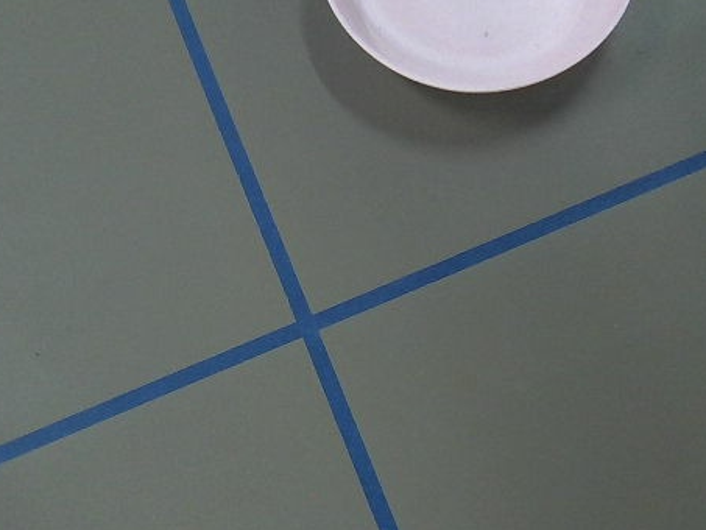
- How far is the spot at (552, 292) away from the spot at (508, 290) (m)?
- It's about 0.026 m.
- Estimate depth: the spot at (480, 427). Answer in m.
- 0.409 m from the camera.
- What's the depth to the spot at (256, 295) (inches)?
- Depth: 17.3 in.
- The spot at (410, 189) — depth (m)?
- Estimated at 0.446 m.
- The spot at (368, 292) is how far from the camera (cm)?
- Close to 43.3 cm.
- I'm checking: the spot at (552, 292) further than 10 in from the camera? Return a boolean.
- True
